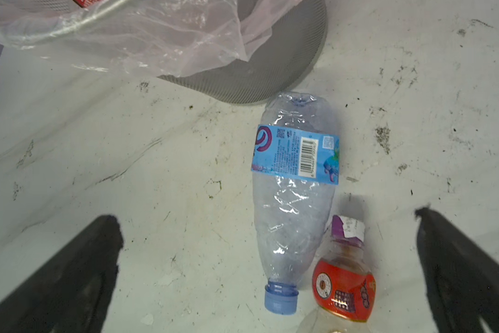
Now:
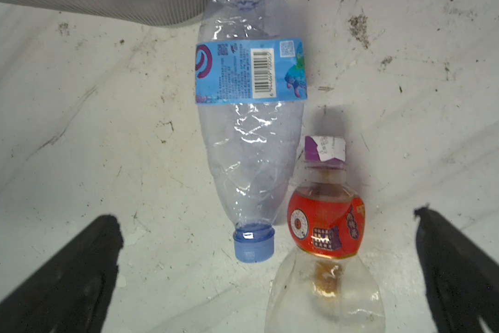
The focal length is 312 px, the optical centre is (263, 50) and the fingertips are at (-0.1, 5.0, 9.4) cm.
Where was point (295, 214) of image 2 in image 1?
[321, 277]
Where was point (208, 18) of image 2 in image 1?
[272, 107]
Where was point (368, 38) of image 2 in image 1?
[389, 146]
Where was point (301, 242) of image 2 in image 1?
[323, 301]
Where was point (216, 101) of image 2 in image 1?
[269, 172]
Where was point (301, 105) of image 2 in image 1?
[332, 188]
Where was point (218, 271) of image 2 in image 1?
[239, 324]
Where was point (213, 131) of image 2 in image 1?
[262, 195]
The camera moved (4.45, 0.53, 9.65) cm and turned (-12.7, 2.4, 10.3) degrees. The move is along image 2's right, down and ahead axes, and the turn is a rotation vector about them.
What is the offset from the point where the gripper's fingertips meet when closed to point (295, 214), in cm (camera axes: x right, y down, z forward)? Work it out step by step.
Same point in image 1: (321, 277)
Lens distortion: small, but non-square pixels can throw off triangulation
Depth by eye ~ 22.0 cm
Right of the camera ~ 2.3 cm
Down from the camera ~ 10.8 cm
From the fingertips = (right, down, depth) - fingertips = (2.3, 10.8, 22.0) - (-0.1, 5.0, 9.4) = (2.4, 5.8, 12.6) cm
Between the fingers? no
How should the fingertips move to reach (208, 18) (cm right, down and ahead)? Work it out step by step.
Same point in image 1: (272, 107)
Lens distortion: small
With the camera's turn undone = (272, 107) rotated by (12.7, -2.4, -10.3) degrees = (263, 36)
Shift in x = 263 - 208 = 55 px
Pixels from centre = 263 - 263 = 0 px
Depth = (focal length * move right - pixels from centre * move ahead) / shift = (312 * 4.45 - 0 * 9.65) / 55 = (1388.4 - 0) / 55 = 1388.4 / 55 = 25.2 cm
Right of the camera = (x - centre x) * depth / focal length = (208 - 263) * 25.2 / 312 = -4.4 cm
Down from the camera = (y - centre y) * depth / focal length = (18 - 50) * 25.2 / 312 = -2.6 cm
From the fingertips = (right, down, depth) - fingertips = (-4.4, -2.6, 25.2) - (-0.1, 5.0, 9.4) = (-4.3, -7.6, 15.8) cm
Between the fingers? no
